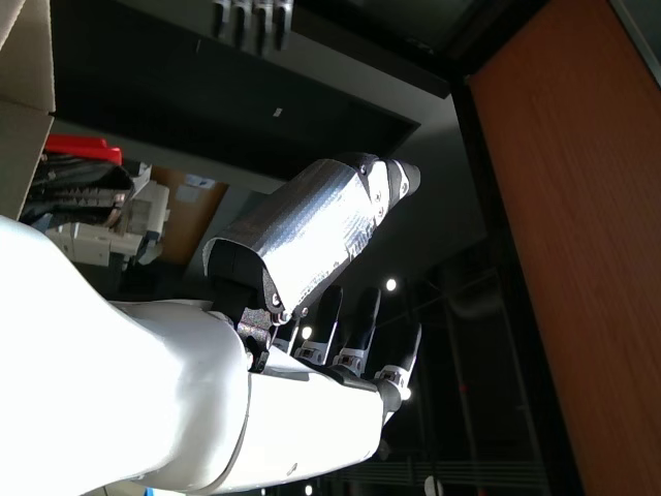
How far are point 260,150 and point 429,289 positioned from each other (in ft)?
9.123

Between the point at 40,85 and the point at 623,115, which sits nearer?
the point at 40,85

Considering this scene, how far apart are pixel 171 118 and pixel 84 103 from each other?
506 mm

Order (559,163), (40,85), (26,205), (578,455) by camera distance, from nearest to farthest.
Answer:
(40,85) < (578,455) < (559,163) < (26,205)

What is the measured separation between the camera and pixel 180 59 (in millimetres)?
2194

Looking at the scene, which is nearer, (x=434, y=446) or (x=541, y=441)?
(x=541, y=441)

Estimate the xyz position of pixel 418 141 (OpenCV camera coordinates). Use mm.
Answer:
(570, -738, 2716)

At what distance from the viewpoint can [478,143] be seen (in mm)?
778

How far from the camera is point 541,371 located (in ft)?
1.905

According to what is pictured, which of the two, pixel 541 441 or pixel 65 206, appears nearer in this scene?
pixel 541 441

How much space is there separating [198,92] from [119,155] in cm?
135.2

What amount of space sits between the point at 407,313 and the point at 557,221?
460.6 centimetres

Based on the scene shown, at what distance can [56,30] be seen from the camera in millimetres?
2017

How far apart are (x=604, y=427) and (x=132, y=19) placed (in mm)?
2386

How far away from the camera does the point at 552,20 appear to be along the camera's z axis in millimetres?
689

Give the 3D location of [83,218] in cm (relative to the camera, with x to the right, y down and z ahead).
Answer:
(-80.3, -10.4, 128.6)

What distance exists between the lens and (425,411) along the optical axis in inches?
170.58

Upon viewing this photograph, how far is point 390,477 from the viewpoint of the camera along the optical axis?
4560 mm

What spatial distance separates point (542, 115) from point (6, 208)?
2.471 feet

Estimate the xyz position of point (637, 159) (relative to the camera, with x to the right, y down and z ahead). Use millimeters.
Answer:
(396, -119, 522)

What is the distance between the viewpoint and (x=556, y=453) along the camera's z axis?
1.736 feet

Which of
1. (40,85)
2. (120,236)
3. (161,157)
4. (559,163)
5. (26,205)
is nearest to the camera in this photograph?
(40,85)

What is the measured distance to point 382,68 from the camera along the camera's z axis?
218.3 centimetres
